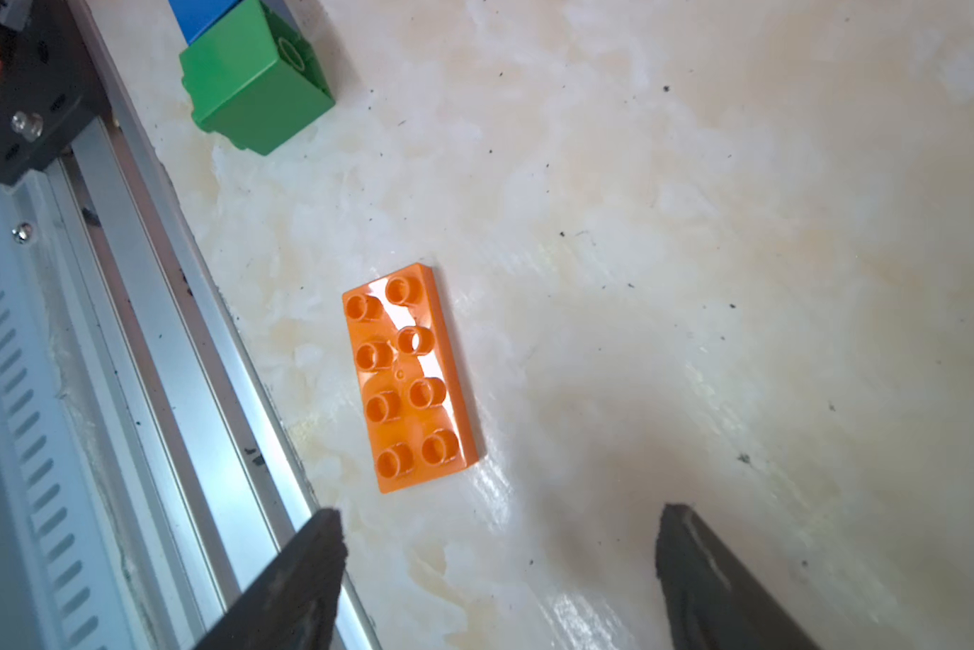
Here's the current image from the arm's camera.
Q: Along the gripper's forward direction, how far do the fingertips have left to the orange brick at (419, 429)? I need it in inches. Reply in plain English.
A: Along the tool axis, the orange brick at (419, 429) sits beyond the tool tip by 2.0 in.
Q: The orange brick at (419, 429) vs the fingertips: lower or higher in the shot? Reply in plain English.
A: The orange brick at (419, 429) is higher in the shot.
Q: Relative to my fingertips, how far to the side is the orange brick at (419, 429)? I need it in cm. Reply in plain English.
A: Measured left/right from the fingertips, the orange brick at (419, 429) sits 2.5 cm to the left.
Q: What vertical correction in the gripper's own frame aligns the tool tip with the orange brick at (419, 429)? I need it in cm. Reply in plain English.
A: In the gripper's own frame, the vertical correction needed to align with the orange brick at (419, 429) is 2.4 cm down.
